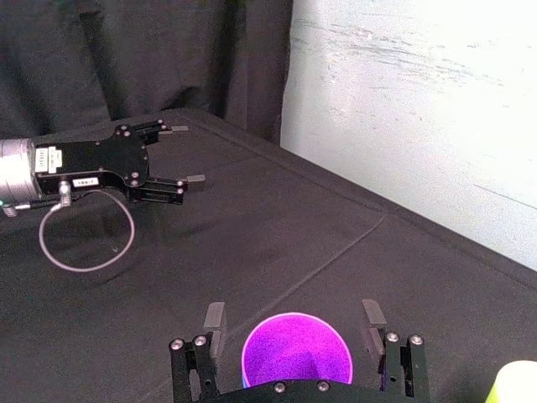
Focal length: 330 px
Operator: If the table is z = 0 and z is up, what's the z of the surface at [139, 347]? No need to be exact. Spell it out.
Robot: Zero inches
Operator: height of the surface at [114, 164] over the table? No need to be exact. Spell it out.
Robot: Five inches
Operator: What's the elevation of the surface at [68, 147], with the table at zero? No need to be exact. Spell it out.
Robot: Five inches
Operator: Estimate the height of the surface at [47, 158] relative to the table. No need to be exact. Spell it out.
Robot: Five inches
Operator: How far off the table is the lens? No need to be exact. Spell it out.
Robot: Eleven inches
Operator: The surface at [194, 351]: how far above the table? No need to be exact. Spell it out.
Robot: Six inches
